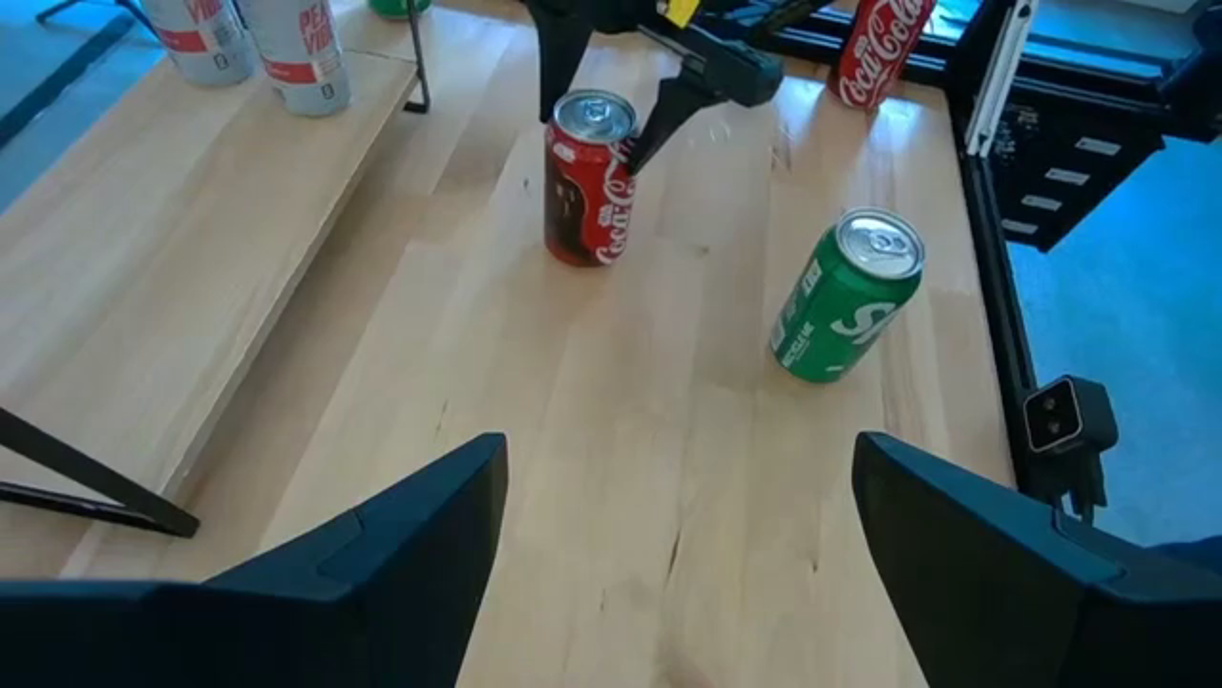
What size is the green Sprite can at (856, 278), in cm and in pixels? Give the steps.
Actual size ~ 12.5 cm
Opposite edges: (785, 366), (903, 221)
Size in the image = sqrt((903 - 785)**2 + (366 - 221)**2) = 187 px
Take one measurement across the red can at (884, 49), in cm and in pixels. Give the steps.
Actual size ~ 5.9 cm
Opposite edges: (850, 32), (905, 59)
Size in the image = sqrt((905 - 850)**2 + (59 - 32)**2) = 61 px
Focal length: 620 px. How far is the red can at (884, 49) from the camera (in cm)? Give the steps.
Depth = focal length * actual size / size in the image = 620 * 5.9 / 61 = 60.0 cm
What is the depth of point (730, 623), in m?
0.359
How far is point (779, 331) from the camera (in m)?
0.443
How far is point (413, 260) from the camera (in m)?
0.476
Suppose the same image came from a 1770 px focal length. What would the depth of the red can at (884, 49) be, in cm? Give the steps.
Depth = focal length * actual size / size in the image = 1770 * 5.9 / 61 = 171.2 cm
